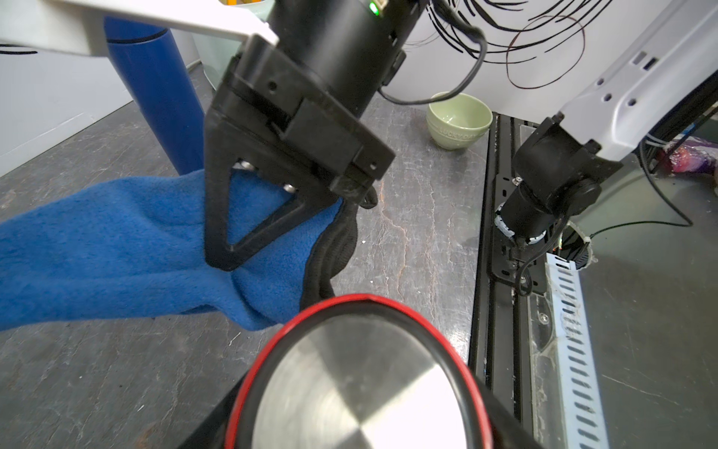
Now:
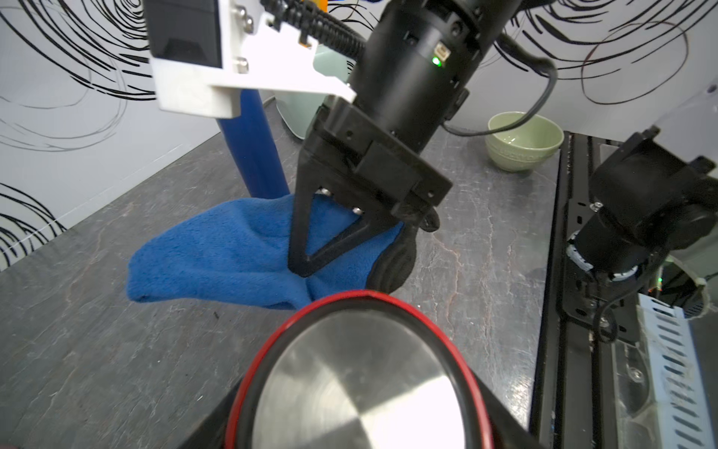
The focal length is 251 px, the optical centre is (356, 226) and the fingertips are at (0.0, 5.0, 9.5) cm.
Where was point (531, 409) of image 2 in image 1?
[468, 358]
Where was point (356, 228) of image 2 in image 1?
[289, 208]
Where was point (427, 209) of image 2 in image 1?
[370, 184]
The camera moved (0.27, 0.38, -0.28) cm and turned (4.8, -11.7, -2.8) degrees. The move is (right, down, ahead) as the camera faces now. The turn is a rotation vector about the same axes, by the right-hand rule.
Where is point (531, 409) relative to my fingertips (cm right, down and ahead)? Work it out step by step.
Same point in image 1: (468, 358)
Lens distortion: small
With the camera's turn undone = (468, 358) rotated by (-4.8, 11.7, 2.8) degrees = (537, 413)
Parallax in x = 537 - 531 = 6 px, too small to triangulate
Depth by eye ≈ 24.2 cm
Right of the camera ≈ 16.9 cm
Down from the camera ≈ 16.5 cm
Offset = (right, down, depth) - fingertips = (16.9, 16.5, 24.2) - (0.0, 5.0, 9.5) = (16.9, 11.5, 14.7) cm
Is that point where the fingertips would close? no
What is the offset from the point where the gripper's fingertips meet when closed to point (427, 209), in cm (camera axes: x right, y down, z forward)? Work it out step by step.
Same point in image 1: (370, 184)
Lens distortion: small
With the camera's turn undone = (370, 184) rotated by (-4.8, 11.7, 2.8) degrees = (424, 206)
Parallax in x = 424 - 427 = -3 px, too small to triangulate
Depth by eye ≈ 12.6 cm
Right of the camera = (x - centre x) · depth / focal length = (427 - 356) · 12.6 / 251 = 3.6 cm
Down from the camera = (y - centre y) · depth / focal length = (209 - 226) · 12.6 / 251 = -0.9 cm
Offset = (right, down, depth) - fingertips = (3.6, -0.9, 12.6) - (0.0, 5.0, 9.5) = (3.6, -5.9, 3.1) cm
Is that point where the fingertips would close? no
